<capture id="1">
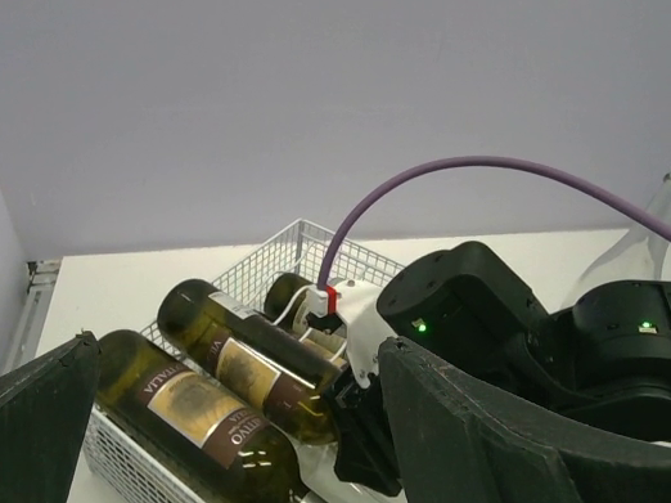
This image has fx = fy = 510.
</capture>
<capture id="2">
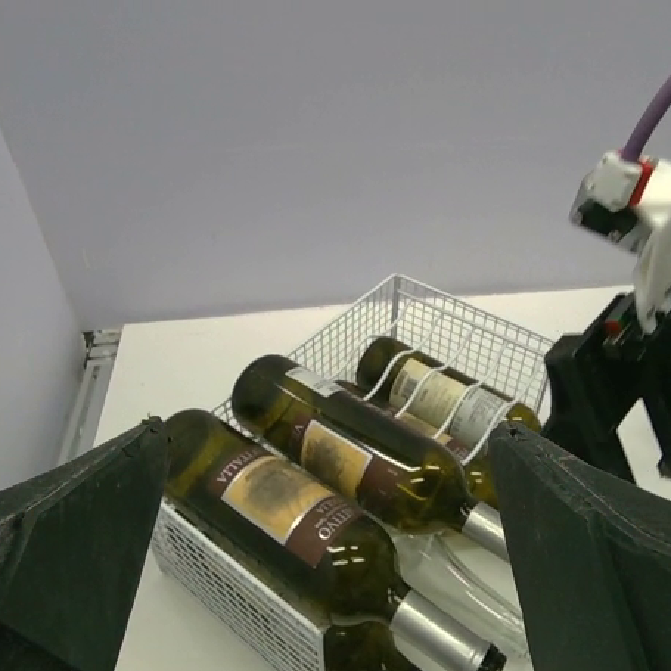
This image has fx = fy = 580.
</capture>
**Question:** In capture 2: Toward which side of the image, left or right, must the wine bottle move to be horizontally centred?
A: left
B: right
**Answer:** A

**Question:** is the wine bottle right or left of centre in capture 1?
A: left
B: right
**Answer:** A

